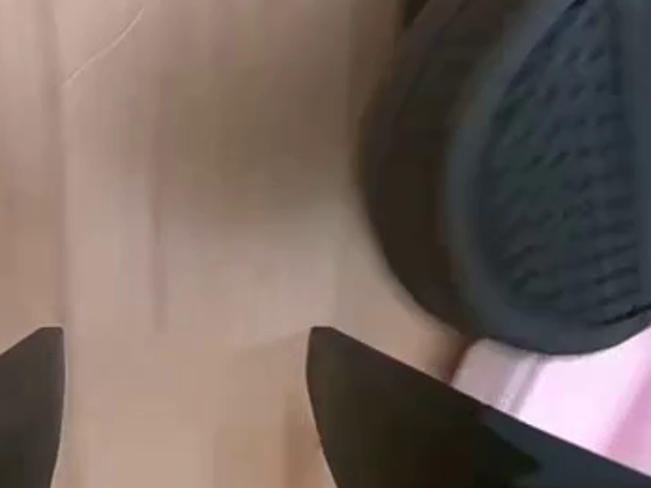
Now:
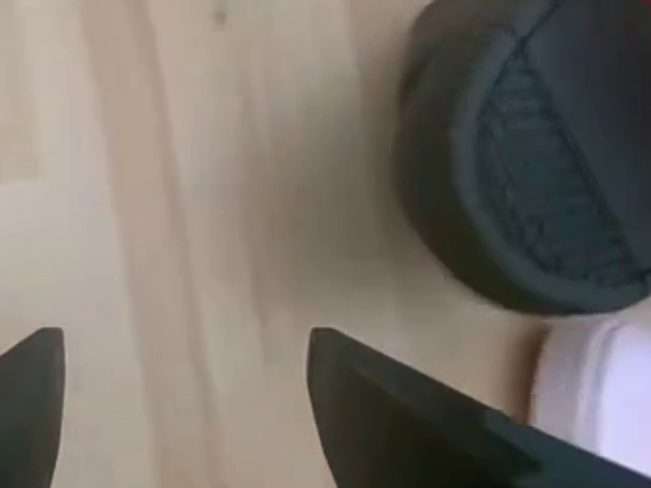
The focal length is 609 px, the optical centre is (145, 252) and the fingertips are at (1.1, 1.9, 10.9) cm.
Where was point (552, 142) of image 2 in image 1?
[599, 134]
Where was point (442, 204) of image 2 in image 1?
[413, 218]
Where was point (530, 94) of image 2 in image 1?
[598, 51]
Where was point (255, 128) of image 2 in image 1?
[191, 7]
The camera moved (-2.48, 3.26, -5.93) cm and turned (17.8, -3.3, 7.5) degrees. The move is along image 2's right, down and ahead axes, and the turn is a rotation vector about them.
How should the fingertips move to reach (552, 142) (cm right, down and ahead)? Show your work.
Match in image 1: (599, 134)
Lens distortion: small
With the camera's turn undone = (599, 134) rotated by (-17.8, 3.3, -7.5) degrees = (635, 262)
Shift in y = 262 - 142 = 120 px
Pixels from centre = 262 - 252 = 10 px
Depth = (focal length * move down - pixels from centre * move ahead) / shift = (609 * 3.26 - 10 * (-5.93)) / 120 = (1985.34 - (-59.3)) / 120 = 2044.64 / 120 = 17.0 cm
Right of the camera ~ 11.5 cm
Down from the camera ~ -3.1 cm
Offset = (right, down, depth) - fingertips = (11.5, -3.1, 17.0) - (1.1, 1.9, 10.9) = (10.4, -5.0, 6.1) cm
Would closing now pinch that exact spot? no
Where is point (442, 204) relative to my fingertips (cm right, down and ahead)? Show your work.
Match in image 1: (413, 218)
Lens distortion: small
With the camera's turn undone = (413, 218) rotated by (-17.8, 3.3, -7.5) degrees = (468, 372)
Shift in y = 372 - 204 = 168 px
Pixels from centre = 372 - 252 = 120 px
Depth = (focal length * move down - pixels from centre * move ahead) / shift = (609 * 3.26 - 120 * (-5.93)) / 168 = (1985.34 - (-711.6)) / 168 = 2696.94 / 168 = 16.1 cm
Right of the camera = (x - centre x) * depth / focal length = (442 - 145) * 16.1 / 609 = 7.9 cm
Down from the camera = (y - centre y) * depth / focal length = (204 - 252) * 16.1 / 609 = -1.3 cm
Offset = (right, down, depth) - fingertips = (7.9, -1.3, 16.1) - (1.1, 1.9, 10.9) = (6.8, -3.2, 5.2) cm
Would closing now pinch that exact spot? no
